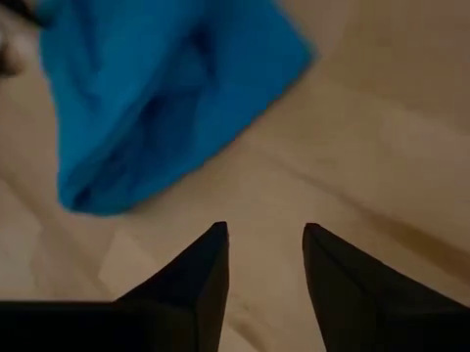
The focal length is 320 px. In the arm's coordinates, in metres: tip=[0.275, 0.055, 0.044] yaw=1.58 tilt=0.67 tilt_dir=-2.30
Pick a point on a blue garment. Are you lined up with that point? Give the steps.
Blue garment: pixel (167, 89)
Going straight down, the gripper lands at: (314, 222)
Gap right in the image: about -0.070 m
Gap up in the image: about 0.071 m
Image right, in the arm's axes = (cos(yaw), sin(yaw)) = (cos(1.58), sin(1.58)) = (-0.009, 1.000)
Image up, in the arm's axes = (-sin(yaw), cos(yaw)) = (-1.000, -0.009)
Move = gap right * image right + gap up * image up = -0.070 * (-0.009, 1.000) + 0.071 * (-1.000, -0.009) = (-0.070, -0.071) m
New position = tip + move = (0.275, 0.055) + (-0.070, -0.071) = (0.205, -0.016) m
Length of the move = sqrt((-0.070)^2 + (-0.071)^2) = 0.100 m
Lined up (within 0.02 m)? 0.100 >= 0.02, so no
